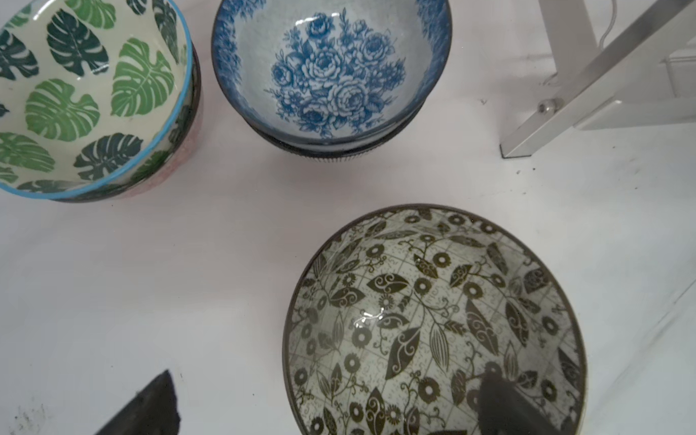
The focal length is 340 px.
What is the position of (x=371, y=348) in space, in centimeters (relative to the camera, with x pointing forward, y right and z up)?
(18.6, 1.2, -6.5)

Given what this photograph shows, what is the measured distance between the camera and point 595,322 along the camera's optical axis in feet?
0.712

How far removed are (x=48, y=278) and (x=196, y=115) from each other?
0.142m

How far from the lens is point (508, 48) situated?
0.810 feet

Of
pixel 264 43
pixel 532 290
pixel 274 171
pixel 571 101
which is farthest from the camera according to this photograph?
pixel 274 171

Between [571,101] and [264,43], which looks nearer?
[571,101]

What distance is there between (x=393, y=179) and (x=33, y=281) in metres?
0.237

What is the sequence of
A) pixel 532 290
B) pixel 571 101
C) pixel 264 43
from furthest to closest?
1. pixel 264 43
2. pixel 571 101
3. pixel 532 290

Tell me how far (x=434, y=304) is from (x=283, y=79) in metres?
0.148

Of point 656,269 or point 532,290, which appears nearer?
point 532,290

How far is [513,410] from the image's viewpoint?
0.084 m

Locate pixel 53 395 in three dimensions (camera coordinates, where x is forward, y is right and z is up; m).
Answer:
(0.196, -0.174, -0.098)

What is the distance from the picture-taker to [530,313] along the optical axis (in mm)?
152

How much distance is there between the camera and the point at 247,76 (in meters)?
0.179

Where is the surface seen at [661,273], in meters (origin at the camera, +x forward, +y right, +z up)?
(0.224, 0.193, -0.032)

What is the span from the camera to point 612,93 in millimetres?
165

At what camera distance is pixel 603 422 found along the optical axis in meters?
0.209

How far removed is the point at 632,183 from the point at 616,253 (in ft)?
0.151

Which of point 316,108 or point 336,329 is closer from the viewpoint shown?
point 336,329

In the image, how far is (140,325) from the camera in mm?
204

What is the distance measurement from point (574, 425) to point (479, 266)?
63mm

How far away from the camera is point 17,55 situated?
174 millimetres

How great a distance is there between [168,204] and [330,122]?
0.118 m
